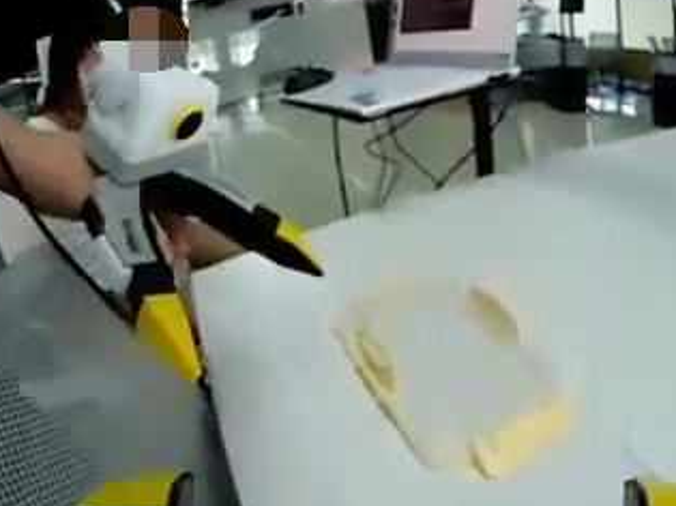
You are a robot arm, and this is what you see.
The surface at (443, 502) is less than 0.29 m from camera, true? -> Yes
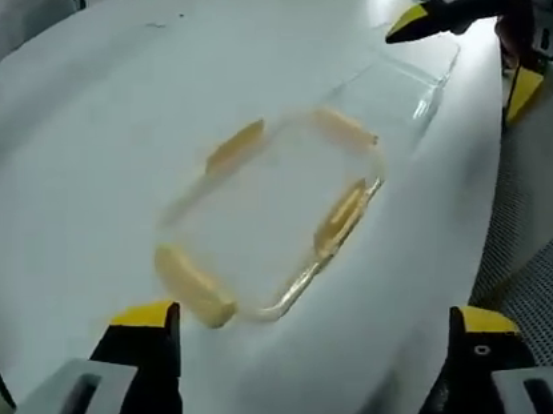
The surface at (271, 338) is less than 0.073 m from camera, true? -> No
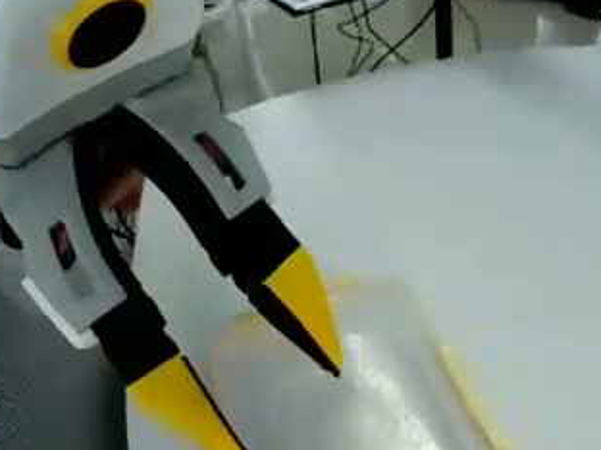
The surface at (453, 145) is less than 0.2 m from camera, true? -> No
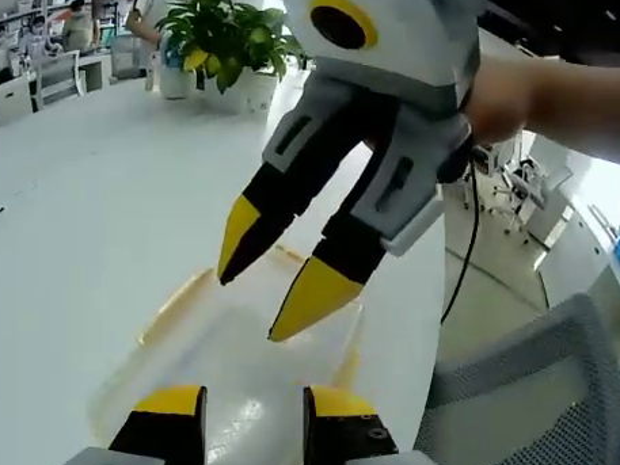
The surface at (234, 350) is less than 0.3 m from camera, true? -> Yes
